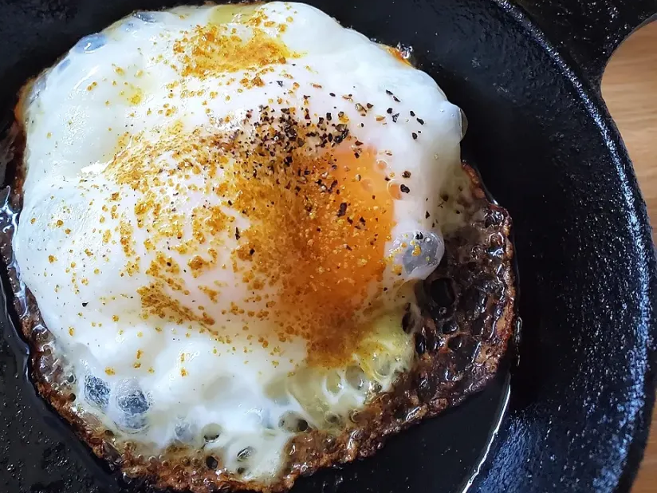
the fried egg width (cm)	10.1
